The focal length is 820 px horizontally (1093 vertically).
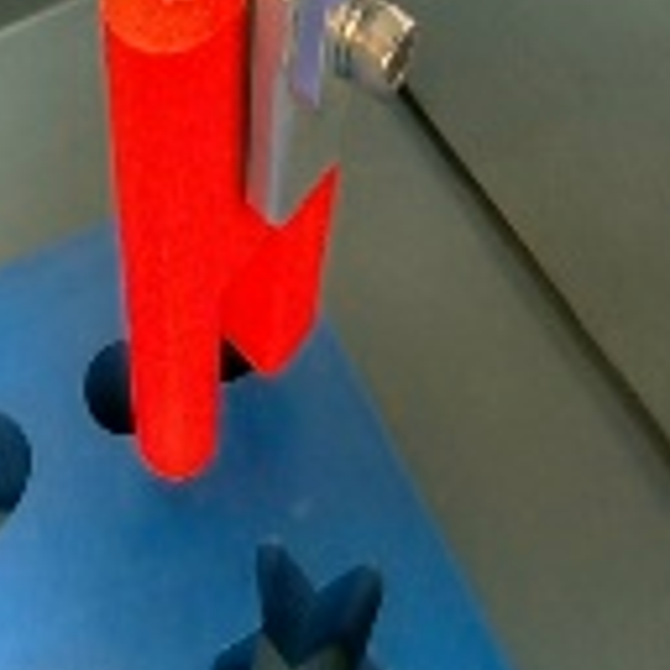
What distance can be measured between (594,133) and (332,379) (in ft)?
0.445

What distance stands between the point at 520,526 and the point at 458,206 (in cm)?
10.1

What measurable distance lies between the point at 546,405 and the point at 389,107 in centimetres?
11.5

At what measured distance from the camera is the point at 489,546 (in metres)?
0.273

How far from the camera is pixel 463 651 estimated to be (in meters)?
0.205

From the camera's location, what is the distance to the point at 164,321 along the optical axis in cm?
15.3

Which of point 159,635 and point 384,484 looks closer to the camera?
point 159,635

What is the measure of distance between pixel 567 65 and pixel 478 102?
3.4 centimetres

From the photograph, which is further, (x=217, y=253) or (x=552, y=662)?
(x=552, y=662)

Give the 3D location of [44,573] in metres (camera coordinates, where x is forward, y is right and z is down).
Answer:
(0.192, -0.070, 0.044)

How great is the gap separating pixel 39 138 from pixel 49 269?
0.329ft

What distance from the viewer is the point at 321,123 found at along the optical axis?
0.448 feet

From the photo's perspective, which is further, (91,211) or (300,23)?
(91,211)

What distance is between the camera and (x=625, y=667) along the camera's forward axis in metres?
0.265

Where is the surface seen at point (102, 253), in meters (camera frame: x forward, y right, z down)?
(0.235, -0.069, -0.018)

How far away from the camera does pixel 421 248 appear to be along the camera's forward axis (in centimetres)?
32.0

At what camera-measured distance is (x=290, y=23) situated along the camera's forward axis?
0.116 metres

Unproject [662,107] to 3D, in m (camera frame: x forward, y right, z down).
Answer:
(0.297, 0.109, -0.058)

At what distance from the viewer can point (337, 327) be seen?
11.74 inches

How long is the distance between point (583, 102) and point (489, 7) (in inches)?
1.91

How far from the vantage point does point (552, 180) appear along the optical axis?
12.35 inches

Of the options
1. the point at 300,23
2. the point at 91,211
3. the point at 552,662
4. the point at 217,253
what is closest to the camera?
the point at 300,23

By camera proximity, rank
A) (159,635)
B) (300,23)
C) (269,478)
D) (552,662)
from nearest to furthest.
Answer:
(300,23), (159,635), (269,478), (552,662)
